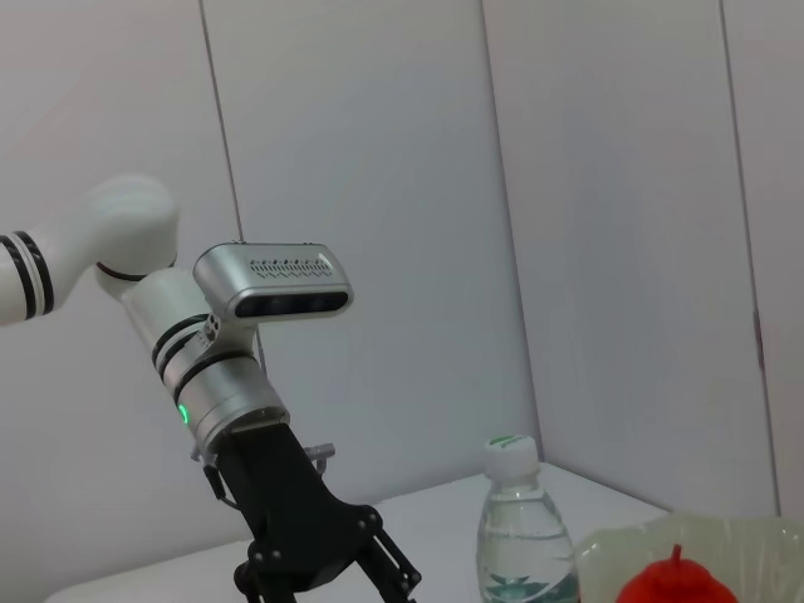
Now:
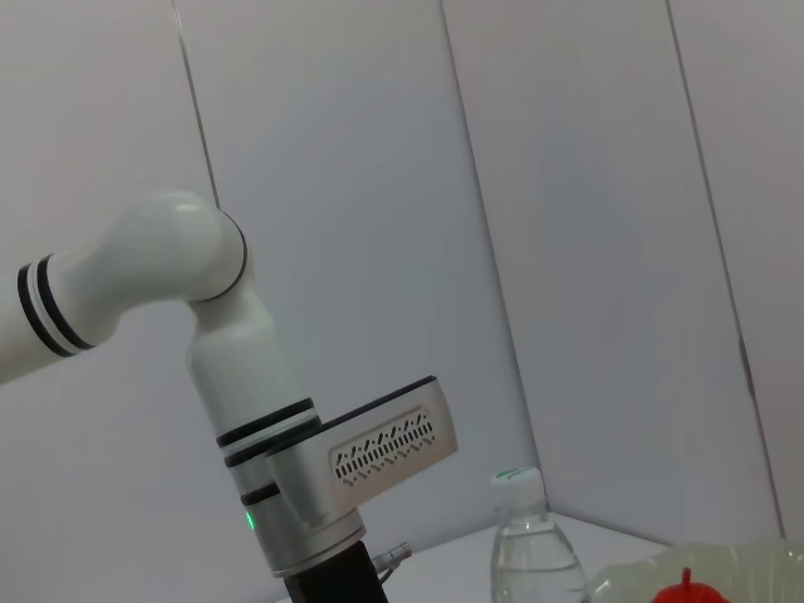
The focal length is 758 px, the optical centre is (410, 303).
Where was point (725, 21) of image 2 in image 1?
out of view
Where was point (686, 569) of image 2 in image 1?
[677, 546]
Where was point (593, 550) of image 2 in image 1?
[585, 507]
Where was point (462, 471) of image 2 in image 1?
[461, 419]
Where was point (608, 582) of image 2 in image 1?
[596, 545]
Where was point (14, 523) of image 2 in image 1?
[10, 443]
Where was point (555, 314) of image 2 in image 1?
[567, 268]
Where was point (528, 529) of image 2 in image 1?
[518, 497]
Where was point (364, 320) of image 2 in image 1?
[372, 262]
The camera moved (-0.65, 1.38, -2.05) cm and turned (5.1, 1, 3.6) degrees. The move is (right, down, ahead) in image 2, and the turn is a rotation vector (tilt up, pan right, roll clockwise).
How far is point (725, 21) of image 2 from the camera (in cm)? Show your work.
Same point in image 1: out of view, so can't triangulate
Depth ≈ 59.5 cm
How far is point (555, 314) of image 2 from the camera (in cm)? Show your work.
Same point in image 1: (567, 268)
Lens distortion: small
Corrected for the turn = (567, 268) rotated by (-5.1, -1, -3.6) degrees = (553, 326)
Disparity in y = 326 - 314 = 12 px
Pixels from centre = 326 - 303 = 23 px
Depth = (focal length * move down - pixels from centre * move ahead) / disparity = (758 * 1.38 - 23 * (-2.05)) / 12 = (1046.04 - (-47.15)) / 12 = 1093.19 / 12 = 91.1 cm
